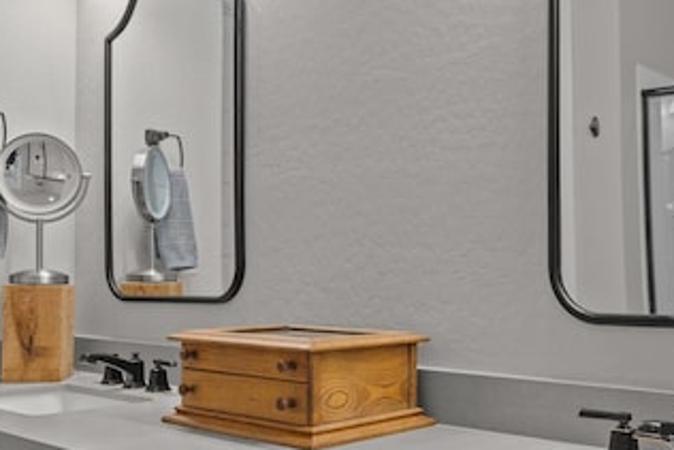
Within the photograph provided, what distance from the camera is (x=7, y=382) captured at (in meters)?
2.28

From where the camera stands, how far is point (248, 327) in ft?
6.09

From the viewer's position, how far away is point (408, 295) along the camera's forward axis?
65.8 inches

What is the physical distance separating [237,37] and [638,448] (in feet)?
4.57

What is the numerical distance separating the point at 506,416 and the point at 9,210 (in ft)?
5.15

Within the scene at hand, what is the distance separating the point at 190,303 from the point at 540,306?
42.0 inches

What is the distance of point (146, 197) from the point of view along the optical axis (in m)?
2.37

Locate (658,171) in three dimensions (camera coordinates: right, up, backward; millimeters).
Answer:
(514, 86, -1318)

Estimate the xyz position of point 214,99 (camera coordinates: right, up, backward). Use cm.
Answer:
(-30, 31, -218)

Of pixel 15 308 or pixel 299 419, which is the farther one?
pixel 15 308

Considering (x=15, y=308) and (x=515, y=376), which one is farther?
(x=15, y=308)

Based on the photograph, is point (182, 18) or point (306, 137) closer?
point (306, 137)

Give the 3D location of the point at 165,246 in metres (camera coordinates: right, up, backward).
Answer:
(-0.45, -0.06, -2.30)

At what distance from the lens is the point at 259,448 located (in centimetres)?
136

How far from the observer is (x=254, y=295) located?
2032 mm

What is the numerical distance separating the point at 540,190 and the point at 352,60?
57 centimetres

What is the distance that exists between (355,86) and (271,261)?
1.50ft

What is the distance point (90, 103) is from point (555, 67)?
5.30 ft

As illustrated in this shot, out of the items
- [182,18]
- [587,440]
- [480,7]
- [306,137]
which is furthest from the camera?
[182,18]

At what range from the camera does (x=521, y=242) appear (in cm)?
148

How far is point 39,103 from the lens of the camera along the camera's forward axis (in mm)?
2607

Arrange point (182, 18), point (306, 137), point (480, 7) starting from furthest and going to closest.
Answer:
point (182, 18), point (306, 137), point (480, 7)

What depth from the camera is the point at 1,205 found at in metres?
2.43
